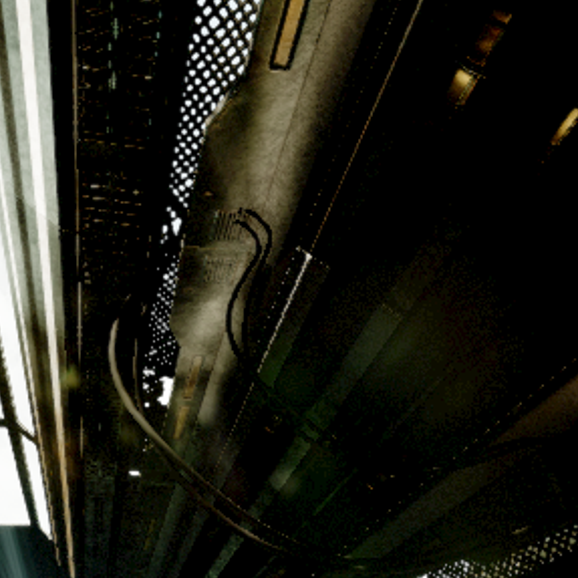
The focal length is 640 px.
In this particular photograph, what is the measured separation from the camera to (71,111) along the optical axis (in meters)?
3.05

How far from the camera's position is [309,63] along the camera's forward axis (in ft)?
9.90

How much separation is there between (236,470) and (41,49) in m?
3.48

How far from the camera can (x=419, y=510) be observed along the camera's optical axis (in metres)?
4.32

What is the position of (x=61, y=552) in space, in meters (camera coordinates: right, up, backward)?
(-3.52, -4.11, -9.10)

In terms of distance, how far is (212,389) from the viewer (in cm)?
495

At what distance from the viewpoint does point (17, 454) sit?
702cm

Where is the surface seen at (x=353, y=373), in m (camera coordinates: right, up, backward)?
(0.40, -0.58, -4.34)

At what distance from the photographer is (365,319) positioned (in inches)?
141

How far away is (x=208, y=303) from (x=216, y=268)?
1.07 feet

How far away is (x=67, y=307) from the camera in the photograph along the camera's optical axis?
4124mm

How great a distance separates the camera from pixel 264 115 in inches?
125

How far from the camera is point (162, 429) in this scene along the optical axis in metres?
5.62

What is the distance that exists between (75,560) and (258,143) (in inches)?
311

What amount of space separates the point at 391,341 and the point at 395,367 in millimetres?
187

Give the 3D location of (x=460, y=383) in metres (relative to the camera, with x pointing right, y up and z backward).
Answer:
(0.87, -0.53, -3.58)
